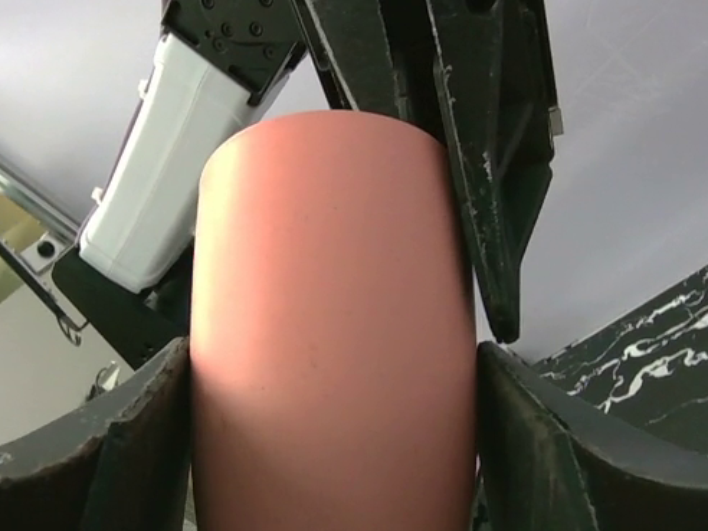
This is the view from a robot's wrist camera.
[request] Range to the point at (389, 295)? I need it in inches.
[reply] The point at (389, 295) sits about 4.5in away.
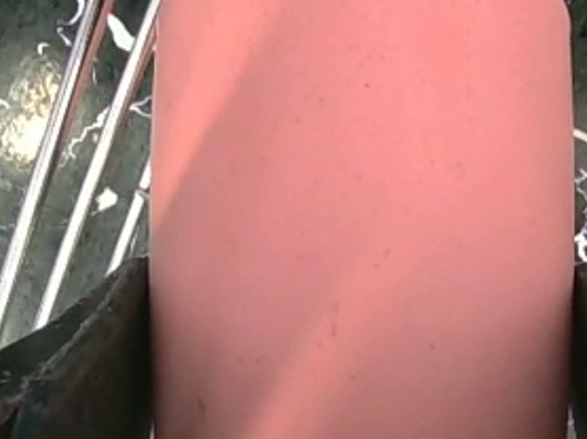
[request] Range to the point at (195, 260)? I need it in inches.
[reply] The point at (195, 260) sits about 4.6in away.
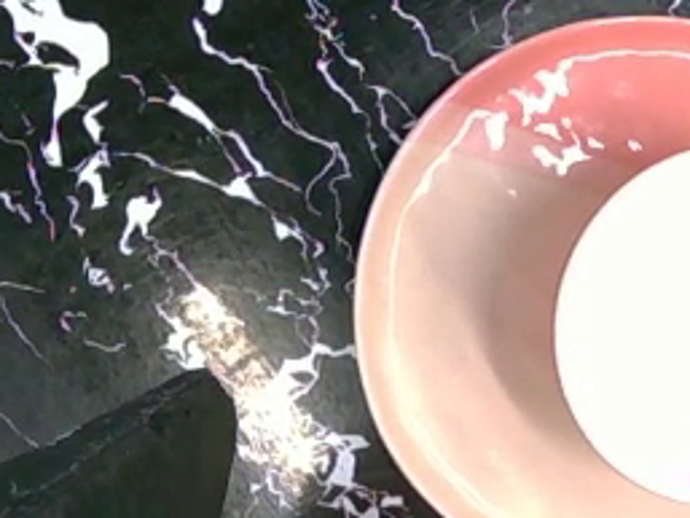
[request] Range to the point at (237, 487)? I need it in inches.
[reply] The point at (237, 487) sits about 15.2in away.
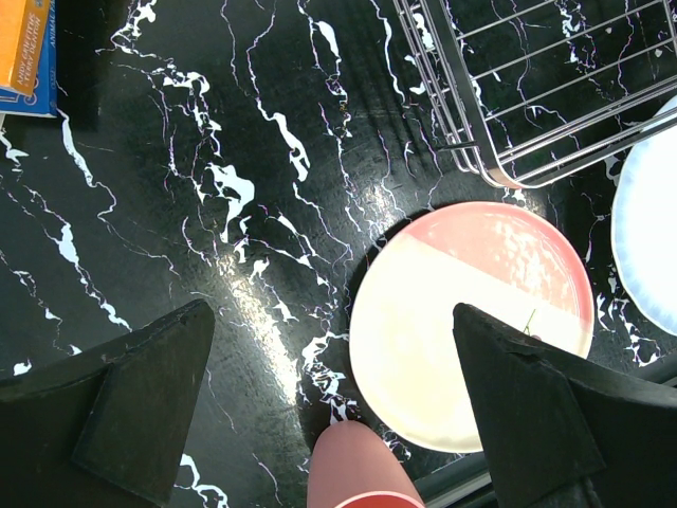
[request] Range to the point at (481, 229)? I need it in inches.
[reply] The point at (481, 229) sits about 12.8in away.
